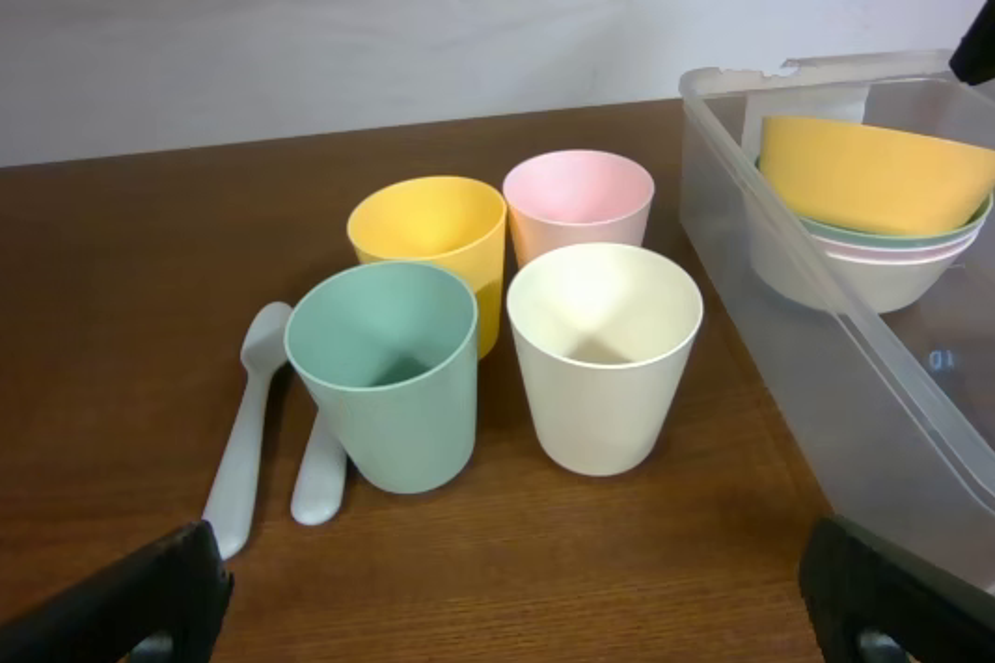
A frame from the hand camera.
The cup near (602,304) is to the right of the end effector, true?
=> Yes
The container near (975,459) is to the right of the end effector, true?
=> Yes
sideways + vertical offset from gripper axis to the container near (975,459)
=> 12.6 centimeters right, 3.1 centimeters down
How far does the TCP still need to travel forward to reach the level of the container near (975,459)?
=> Approximately 6.3 centimeters
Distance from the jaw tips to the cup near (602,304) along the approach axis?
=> Approximately 18.5 centimeters
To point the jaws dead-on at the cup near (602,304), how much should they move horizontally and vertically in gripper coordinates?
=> 3.8 centimeters right, 3.7 centimeters down
